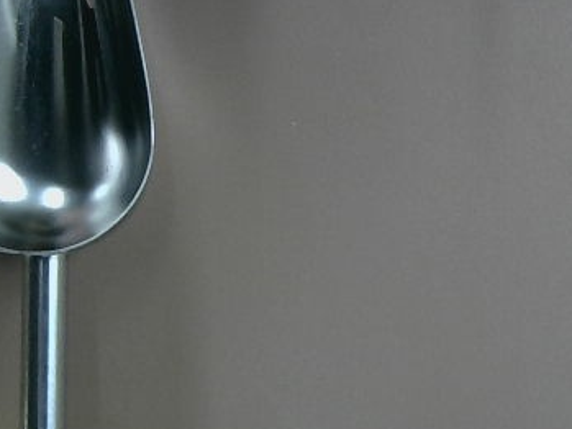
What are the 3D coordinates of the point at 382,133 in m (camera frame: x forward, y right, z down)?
(0.372, 0.048, -0.040)

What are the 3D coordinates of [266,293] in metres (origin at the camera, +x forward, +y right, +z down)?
(0.384, -0.010, 0.040)

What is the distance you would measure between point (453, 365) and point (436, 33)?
168mm

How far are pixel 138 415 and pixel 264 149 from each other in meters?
0.150

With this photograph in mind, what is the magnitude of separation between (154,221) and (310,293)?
0.279 feet

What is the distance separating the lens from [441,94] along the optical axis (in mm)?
368

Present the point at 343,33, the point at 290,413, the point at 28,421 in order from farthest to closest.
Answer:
1. the point at 290,413
2. the point at 343,33
3. the point at 28,421

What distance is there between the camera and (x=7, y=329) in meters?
0.390

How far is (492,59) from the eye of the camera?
365mm

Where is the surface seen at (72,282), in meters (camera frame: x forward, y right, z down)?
(0.387, -0.105, 0.034)

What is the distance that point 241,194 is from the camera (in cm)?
37.8

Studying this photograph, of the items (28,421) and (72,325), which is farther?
(72,325)

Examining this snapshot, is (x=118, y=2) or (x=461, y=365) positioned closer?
(x=118, y=2)

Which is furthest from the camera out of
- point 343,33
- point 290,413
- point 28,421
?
point 290,413

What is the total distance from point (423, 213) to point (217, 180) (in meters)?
0.104

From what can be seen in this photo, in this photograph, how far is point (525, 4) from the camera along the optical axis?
361 mm

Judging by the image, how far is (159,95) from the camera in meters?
0.374

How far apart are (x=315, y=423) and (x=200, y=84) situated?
0.181 m

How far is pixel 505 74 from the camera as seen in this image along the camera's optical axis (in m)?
0.366

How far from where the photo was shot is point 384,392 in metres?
0.387

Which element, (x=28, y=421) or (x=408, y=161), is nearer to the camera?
(x=28, y=421)

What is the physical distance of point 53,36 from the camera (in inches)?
13.98
